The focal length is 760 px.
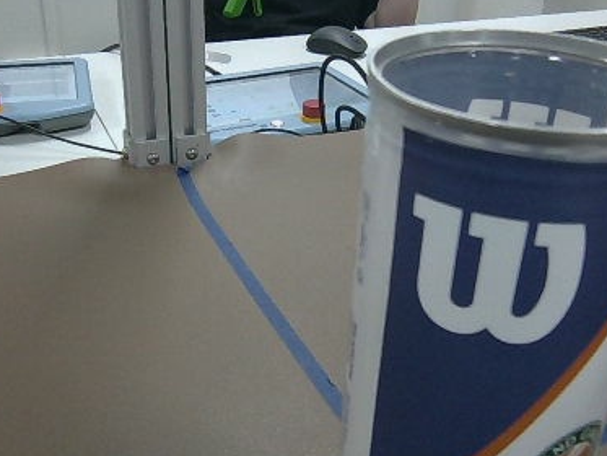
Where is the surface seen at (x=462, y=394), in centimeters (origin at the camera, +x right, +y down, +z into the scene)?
(3.7, 3.9, 17.7)

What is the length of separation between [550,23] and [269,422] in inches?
52.42

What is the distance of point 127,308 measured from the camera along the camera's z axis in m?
0.447

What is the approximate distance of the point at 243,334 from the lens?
429 millimetres

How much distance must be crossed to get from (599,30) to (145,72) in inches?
43.86

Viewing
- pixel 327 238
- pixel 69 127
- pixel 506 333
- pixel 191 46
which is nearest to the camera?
pixel 506 333

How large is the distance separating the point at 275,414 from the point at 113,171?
0.998 ft

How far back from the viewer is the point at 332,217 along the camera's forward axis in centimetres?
55.6

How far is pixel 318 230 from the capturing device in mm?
538

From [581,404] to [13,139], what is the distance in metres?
0.856

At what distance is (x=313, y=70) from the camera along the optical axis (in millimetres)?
1100

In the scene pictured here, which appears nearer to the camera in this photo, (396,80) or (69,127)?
(396,80)

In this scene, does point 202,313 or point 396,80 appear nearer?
point 396,80

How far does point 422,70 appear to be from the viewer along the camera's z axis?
19.8 cm

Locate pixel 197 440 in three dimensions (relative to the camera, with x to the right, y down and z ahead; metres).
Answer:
(-0.050, 0.101, 0.356)

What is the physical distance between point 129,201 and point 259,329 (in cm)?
18.7

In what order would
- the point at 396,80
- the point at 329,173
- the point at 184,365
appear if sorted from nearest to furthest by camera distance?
the point at 396,80 < the point at 184,365 < the point at 329,173

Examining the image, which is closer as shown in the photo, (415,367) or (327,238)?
(415,367)

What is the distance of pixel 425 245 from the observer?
0.543 ft

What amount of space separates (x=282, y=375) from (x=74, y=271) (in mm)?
165

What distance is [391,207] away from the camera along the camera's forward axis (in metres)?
0.170

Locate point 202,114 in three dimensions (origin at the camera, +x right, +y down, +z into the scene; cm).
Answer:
(-8.2, -9.2, 61.0)

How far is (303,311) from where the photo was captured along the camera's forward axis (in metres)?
0.450
